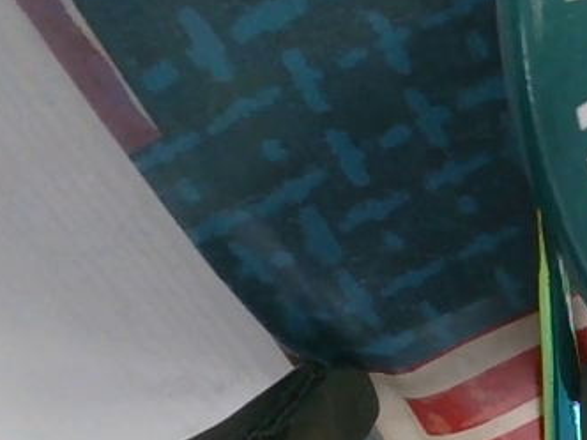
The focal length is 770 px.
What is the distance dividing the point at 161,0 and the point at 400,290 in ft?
0.198

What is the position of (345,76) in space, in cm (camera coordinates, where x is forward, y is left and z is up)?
(12.3, -0.9, 2.2)

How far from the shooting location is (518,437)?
0.495 feet

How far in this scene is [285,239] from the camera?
0.444 feet

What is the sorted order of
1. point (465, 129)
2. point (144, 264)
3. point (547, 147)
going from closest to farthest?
point (547, 147), point (465, 129), point (144, 264)

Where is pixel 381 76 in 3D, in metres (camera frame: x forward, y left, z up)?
(0.122, -0.014, 0.022)

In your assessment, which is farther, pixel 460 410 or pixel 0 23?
pixel 460 410

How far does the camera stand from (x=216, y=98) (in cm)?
12.6

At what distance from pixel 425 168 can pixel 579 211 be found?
0.032 m

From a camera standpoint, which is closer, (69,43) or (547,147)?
(547,147)

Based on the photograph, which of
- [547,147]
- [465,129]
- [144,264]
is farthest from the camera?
[144,264]

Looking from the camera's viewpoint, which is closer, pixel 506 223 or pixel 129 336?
pixel 506 223

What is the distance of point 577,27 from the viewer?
0.317 feet

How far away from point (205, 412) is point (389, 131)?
72 millimetres

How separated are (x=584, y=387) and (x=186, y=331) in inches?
2.95

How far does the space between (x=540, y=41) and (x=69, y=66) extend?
2.78 inches

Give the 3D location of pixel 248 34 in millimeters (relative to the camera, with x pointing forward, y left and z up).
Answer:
(122, 6, 28)

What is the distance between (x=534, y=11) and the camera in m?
0.094

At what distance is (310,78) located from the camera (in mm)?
124

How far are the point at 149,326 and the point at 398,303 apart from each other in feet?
0.155

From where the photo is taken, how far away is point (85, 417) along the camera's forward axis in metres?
0.165

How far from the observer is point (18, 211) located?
0.144m

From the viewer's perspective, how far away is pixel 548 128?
9.9 centimetres
